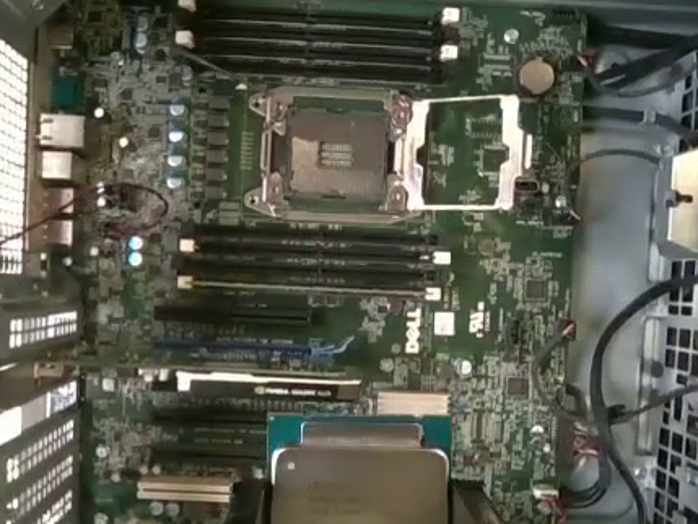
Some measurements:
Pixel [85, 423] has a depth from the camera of 36.4 cm.
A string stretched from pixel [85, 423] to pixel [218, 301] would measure 10.8 cm.
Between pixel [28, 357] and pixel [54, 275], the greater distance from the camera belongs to pixel [54, 275].
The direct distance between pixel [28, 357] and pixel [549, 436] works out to 29.4 cm.
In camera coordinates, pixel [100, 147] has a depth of 36.6 cm.
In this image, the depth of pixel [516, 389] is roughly 38.7 cm.
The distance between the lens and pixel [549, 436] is 38.7 cm.
